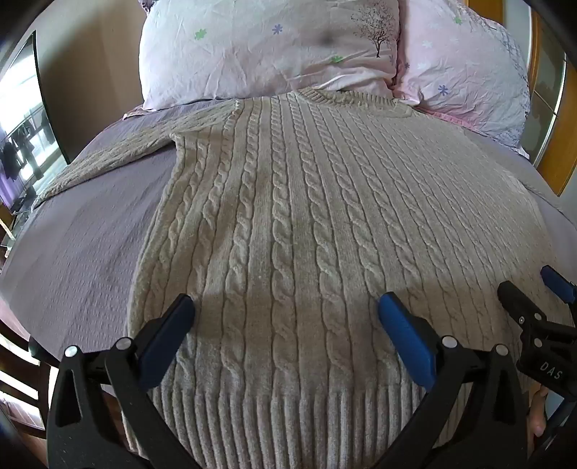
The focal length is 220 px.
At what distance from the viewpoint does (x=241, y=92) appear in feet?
1.084

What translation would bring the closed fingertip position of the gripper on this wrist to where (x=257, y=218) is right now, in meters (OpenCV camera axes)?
(-0.020, -0.047, 0.019)

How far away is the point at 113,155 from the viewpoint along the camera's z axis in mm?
232

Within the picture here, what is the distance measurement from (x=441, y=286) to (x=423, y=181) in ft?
0.381

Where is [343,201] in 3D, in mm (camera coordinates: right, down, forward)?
(42, -27, 162)

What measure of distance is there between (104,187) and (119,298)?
167mm

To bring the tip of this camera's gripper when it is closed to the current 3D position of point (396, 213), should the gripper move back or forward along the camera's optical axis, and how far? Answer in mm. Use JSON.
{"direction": "forward", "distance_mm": 24}

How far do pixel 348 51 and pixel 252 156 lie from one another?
0.301 meters

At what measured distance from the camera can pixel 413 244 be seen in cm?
13.7

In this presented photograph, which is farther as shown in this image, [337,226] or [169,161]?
[169,161]

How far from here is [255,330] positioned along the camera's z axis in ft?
0.340

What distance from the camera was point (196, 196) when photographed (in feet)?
0.531

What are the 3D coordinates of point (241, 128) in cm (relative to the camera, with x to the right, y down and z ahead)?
(-5.6, -13.2, 24.3)

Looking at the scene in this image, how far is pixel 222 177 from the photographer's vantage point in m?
0.179

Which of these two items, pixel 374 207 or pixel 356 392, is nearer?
pixel 356 392

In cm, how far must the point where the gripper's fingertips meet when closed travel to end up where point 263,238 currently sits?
3.8

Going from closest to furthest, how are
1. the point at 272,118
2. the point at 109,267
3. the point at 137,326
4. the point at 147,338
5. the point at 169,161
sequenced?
1. the point at 147,338
2. the point at 137,326
3. the point at 109,267
4. the point at 169,161
5. the point at 272,118

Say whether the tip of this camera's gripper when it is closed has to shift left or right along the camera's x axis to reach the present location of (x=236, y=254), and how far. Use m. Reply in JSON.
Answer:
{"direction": "left", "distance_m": 0.031}

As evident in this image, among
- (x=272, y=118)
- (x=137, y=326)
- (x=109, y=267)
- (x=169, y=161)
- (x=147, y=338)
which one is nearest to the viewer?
(x=147, y=338)

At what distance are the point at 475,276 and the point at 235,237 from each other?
0.574 ft

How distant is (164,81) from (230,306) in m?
0.436

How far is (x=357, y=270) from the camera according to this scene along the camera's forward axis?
12.5 centimetres

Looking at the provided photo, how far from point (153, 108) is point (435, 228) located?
52.0cm

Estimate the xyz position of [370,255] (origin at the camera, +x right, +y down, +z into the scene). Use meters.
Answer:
(0.051, 0.012, 0.132)

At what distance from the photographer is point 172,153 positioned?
225 mm

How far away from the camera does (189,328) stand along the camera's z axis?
0.099 meters

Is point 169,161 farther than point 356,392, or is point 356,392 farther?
point 169,161
